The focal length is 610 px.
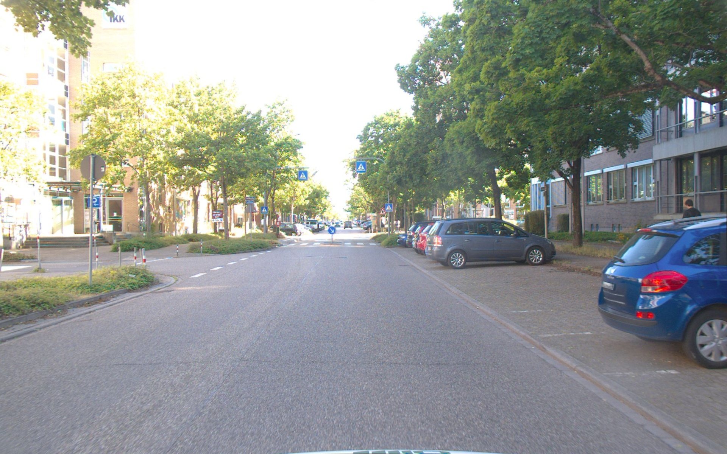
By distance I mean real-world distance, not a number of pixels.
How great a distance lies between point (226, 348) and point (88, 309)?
5826 mm

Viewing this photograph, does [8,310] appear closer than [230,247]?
Yes

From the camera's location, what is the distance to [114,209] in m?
53.3

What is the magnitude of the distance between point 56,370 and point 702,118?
3132 cm

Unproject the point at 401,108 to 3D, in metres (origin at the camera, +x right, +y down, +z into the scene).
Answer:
(3.36, -11.44, 64.11)

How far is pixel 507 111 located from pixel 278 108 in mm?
45230

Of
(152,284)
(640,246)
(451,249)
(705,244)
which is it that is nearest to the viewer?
(705,244)

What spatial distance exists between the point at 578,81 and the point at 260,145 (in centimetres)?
2767

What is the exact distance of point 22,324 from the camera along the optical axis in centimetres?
1018

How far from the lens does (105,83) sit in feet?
127

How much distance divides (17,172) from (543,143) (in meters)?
25.9

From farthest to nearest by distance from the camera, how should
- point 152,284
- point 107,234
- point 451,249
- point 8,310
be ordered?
1. point 107,234
2. point 451,249
3. point 152,284
4. point 8,310

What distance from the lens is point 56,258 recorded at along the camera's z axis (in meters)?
34.0

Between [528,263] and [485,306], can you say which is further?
[528,263]

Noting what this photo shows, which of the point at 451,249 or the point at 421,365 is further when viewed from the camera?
the point at 451,249

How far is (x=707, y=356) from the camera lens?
6.32 metres

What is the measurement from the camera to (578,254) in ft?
75.9

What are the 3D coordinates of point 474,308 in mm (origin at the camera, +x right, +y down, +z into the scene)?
(1997, 1552, 11673)

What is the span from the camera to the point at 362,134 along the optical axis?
205 feet

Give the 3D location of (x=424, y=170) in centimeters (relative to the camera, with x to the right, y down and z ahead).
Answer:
(365, -333, 4074)

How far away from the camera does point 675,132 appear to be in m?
34.6

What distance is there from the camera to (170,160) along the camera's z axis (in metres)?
42.6

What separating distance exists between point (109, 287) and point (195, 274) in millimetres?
6202
